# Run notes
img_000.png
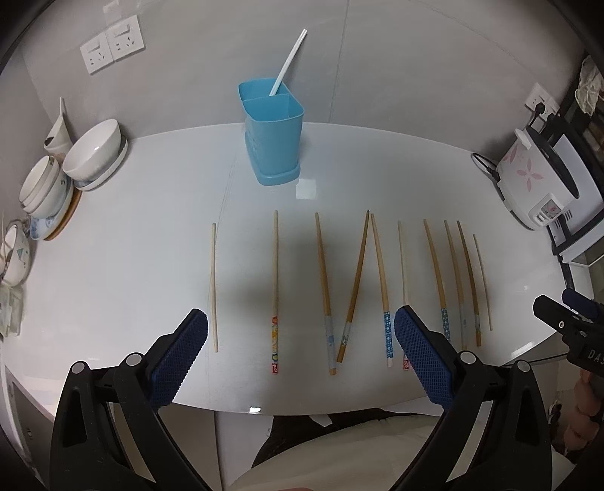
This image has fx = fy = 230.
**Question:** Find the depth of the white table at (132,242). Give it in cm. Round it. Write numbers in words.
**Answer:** thirty-three centimetres

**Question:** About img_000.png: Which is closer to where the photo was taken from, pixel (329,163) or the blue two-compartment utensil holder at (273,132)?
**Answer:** the blue two-compartment utensil holder at (273,132)

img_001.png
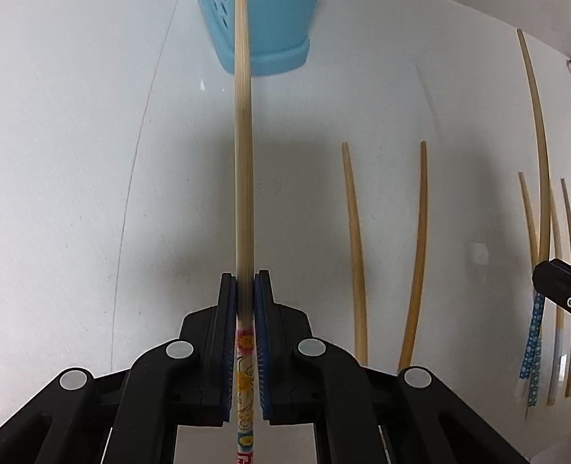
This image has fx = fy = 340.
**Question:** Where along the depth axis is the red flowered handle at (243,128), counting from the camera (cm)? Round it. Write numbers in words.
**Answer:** thirteen centimetres

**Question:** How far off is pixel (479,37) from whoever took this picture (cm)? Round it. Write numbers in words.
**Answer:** thirty-four centimetres

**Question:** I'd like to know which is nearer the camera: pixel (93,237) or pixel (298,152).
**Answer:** pixel (93,237)

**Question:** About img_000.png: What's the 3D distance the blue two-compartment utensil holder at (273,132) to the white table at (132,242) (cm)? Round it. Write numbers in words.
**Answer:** thirty centimetres

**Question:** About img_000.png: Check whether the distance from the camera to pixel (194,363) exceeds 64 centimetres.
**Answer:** no

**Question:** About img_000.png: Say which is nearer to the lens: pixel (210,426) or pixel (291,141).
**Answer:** pixel (291,141)

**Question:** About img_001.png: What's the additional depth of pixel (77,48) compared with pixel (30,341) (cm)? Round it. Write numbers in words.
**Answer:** six centimetres

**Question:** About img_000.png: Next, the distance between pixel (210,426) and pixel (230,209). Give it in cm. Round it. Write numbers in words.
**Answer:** ninety-nine centimetres

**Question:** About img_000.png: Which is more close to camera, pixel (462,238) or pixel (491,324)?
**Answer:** pixel (491,324)

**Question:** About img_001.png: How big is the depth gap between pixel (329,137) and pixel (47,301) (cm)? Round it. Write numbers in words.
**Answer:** seven centimetres

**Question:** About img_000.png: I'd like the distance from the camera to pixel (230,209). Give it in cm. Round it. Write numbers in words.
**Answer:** thirty-seven centimetres

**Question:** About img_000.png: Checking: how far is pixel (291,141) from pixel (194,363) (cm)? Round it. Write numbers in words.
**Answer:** thirty-four centimetres

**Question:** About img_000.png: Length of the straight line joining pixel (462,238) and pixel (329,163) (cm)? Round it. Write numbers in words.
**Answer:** thirty centimetres

